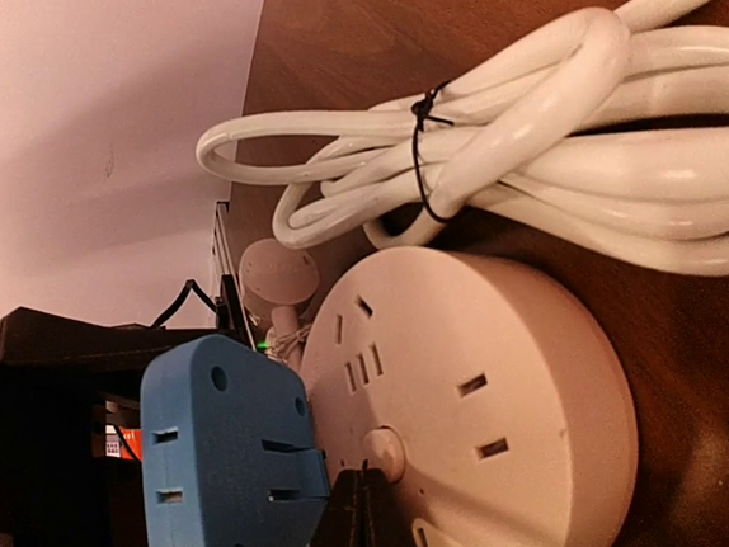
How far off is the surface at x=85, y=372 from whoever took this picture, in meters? 0.107 meters
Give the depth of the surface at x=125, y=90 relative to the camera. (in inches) 14.0 inches
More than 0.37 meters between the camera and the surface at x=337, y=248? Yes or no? no
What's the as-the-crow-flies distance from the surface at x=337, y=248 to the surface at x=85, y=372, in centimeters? 12.2 centimeters
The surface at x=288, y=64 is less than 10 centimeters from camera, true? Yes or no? no
